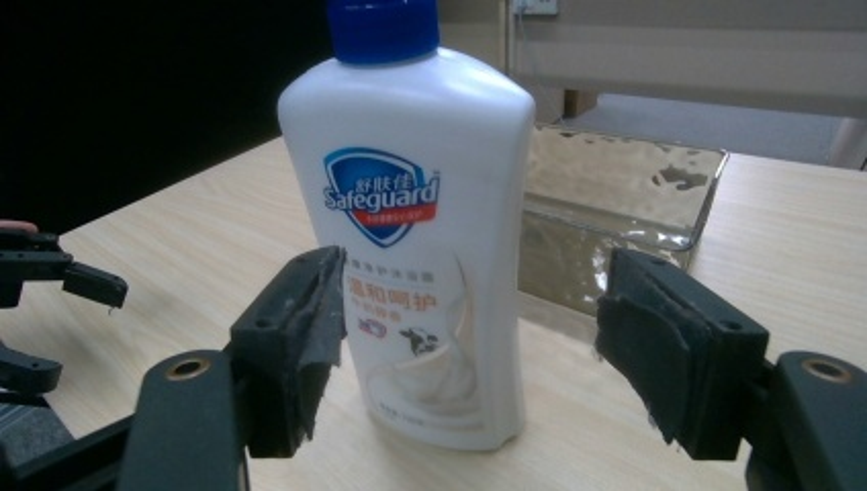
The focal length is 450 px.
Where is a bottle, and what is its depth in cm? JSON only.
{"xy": [414, 224], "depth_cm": 16.4}
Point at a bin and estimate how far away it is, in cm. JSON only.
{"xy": [624, 193], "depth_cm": 41.4}
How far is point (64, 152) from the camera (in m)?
1.084
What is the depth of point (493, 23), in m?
1.728
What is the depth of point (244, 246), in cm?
44.3
